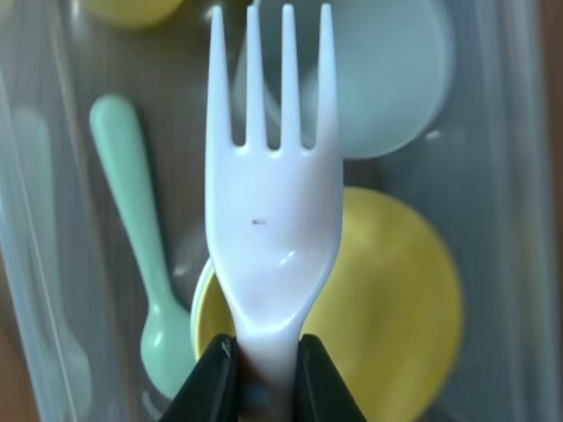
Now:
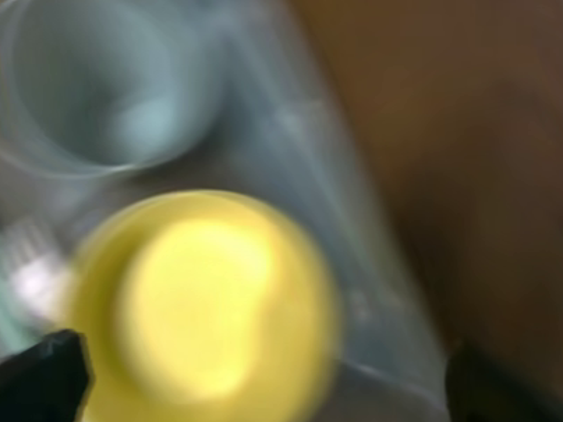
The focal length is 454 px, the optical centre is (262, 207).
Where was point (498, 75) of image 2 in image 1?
out of view
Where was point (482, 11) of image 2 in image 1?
out of view
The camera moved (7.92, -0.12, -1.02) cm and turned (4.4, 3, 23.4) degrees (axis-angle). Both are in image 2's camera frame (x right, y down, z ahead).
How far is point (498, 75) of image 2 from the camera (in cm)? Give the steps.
Same point in image 1: out of view, so can't triangulate
Depth by eye ≈ 35.5 cm
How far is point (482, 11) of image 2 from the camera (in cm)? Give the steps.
Same point in image 1: out of view, so can't triangulate
Depth by eye ≈ 35.7 cm
